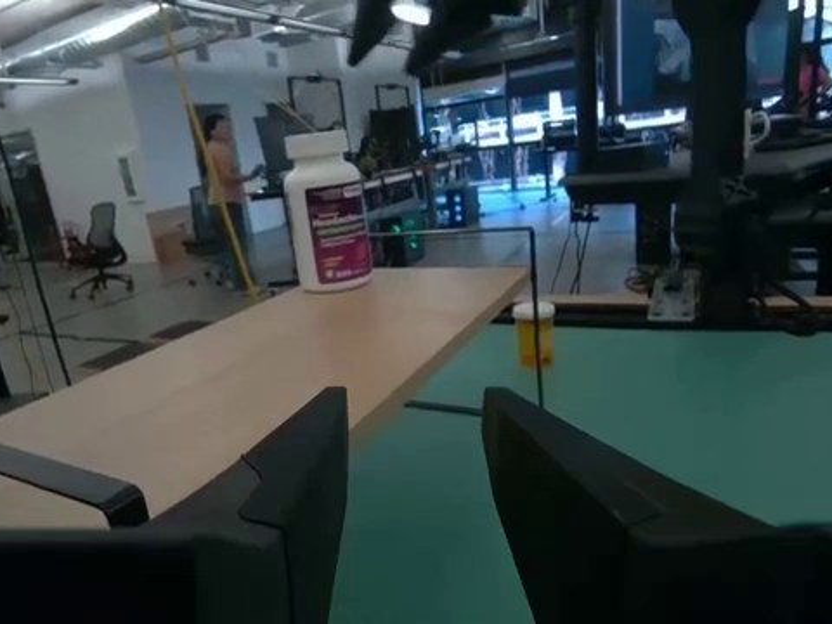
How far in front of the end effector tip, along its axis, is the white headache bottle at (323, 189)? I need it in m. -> about 0.366 m
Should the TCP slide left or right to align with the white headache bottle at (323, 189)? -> left
